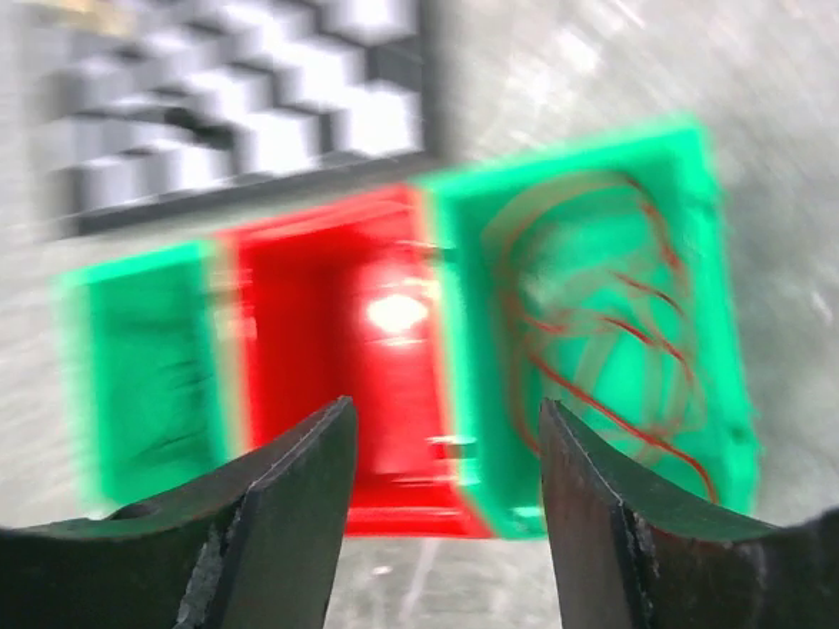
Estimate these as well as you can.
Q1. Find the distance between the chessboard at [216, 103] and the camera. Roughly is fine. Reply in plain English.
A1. Its depth is about 36cm.

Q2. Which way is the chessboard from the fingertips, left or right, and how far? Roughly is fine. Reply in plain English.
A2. From here, 16cm left.

